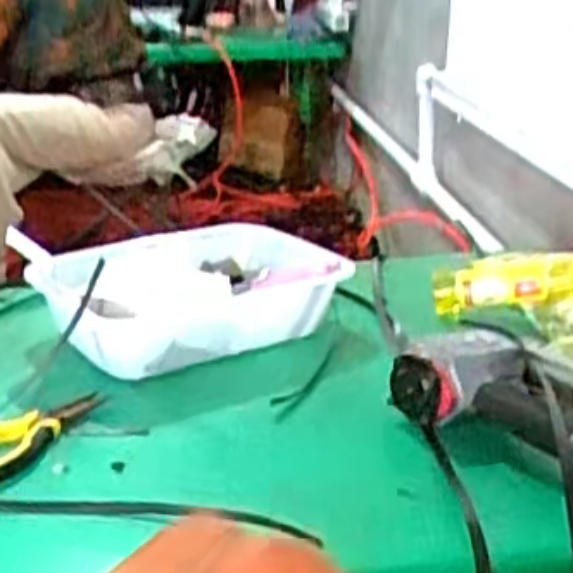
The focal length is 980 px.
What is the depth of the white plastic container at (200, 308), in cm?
95.8
